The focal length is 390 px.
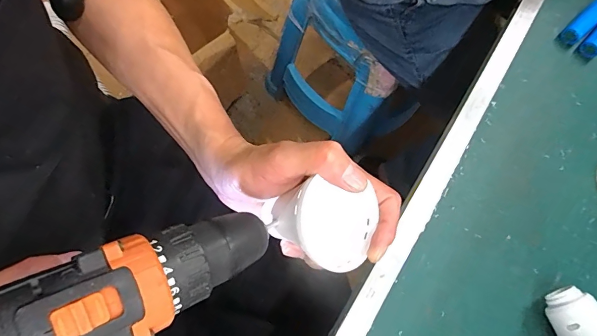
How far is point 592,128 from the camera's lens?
0.39m

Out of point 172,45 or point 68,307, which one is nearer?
point 68,307

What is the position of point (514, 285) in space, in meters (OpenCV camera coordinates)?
(0.183, 0.099, 0.336)

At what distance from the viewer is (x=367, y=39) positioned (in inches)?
25.85

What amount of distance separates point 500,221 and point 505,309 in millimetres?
74

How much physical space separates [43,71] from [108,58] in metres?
0.09

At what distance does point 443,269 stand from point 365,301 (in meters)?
0.07

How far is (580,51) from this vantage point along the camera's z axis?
411 mm

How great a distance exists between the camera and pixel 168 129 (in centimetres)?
32.6

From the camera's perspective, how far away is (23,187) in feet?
0.95

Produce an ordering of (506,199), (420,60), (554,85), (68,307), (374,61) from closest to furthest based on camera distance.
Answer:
1. (68,307)
2. (506,199)
3. (554,85)
4. (420,60)
5. (374,61)

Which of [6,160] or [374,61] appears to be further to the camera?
[374,61]

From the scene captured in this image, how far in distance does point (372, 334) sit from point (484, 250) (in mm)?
122

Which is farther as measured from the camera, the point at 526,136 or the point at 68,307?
the point at 526,136

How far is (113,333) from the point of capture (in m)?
0.19

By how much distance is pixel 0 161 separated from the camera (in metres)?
0.26

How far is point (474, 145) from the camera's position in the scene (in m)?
0.37

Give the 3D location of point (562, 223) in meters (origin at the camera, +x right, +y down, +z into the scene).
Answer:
(0.237, 0.050, 0.358)

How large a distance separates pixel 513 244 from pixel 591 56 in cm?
22.1

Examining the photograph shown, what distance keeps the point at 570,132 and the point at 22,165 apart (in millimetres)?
476

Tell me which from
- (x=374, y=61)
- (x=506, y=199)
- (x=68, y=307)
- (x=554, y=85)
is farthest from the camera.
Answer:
(x=374, y=61)

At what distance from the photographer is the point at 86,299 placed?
0.18 meters

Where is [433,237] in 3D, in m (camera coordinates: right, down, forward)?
(0.116, 0.059, 0.341)
